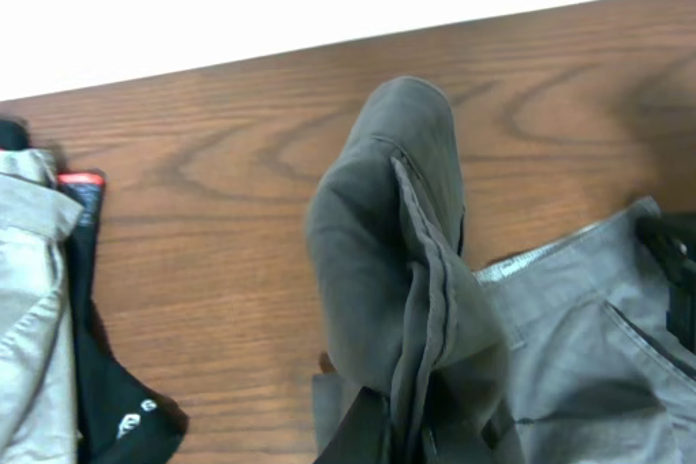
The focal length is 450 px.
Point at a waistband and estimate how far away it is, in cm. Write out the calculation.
Position in the image: (8, 201)
Edge pixels: (12, 227), (26, 182)
Size in the image = sqrt((26 - 12)^2 + (227 - 182)^2) = 47 px
Actual size ≈ 3.7 cm
Depth = focal length * actual size / size in the image = 450 * 3.7 / 47 = 35.4 cm
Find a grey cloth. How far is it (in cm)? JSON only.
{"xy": [542, 335], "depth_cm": 32.0}
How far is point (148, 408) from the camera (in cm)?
31.9
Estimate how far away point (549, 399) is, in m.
0.306
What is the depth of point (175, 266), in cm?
35.6
